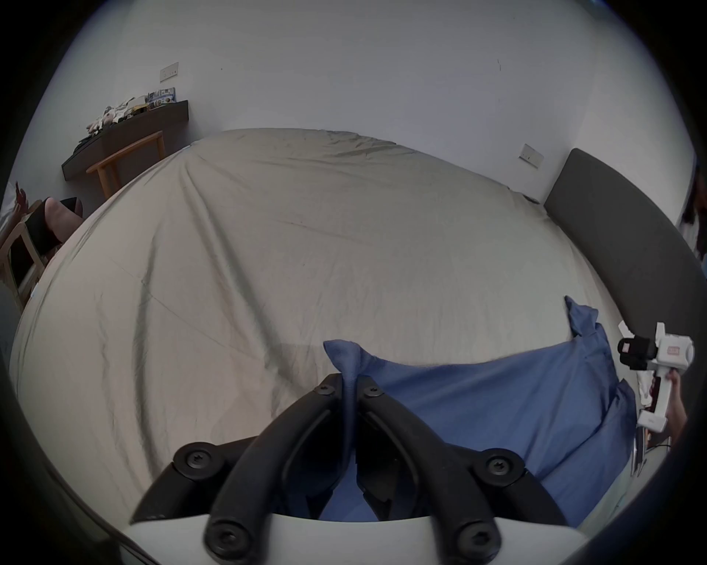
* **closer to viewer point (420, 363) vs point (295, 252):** Point (420, 363)
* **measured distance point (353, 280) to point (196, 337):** 18cm
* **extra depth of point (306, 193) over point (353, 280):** 12cm
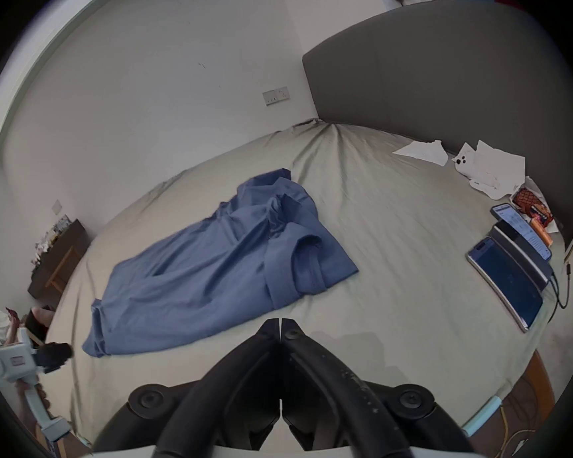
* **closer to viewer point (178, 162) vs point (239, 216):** Point (239, 216)
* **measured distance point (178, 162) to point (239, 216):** 110cm
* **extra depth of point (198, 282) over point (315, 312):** 9cm
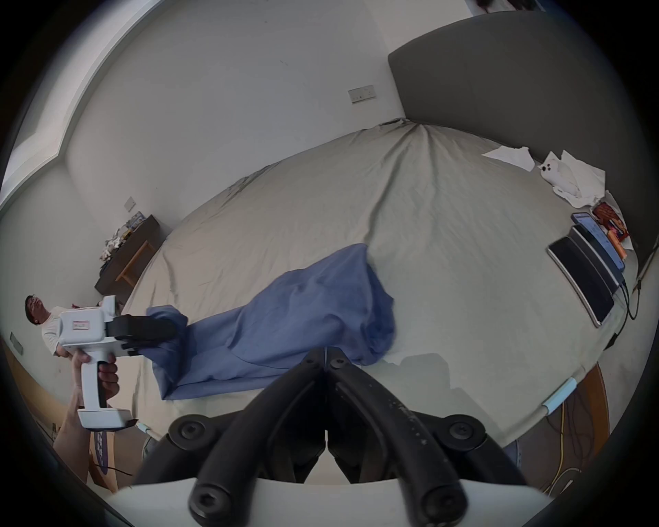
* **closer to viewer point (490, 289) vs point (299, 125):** Point (490, 289)
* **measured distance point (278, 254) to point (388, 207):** 25cm
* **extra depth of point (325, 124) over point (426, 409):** 95cm
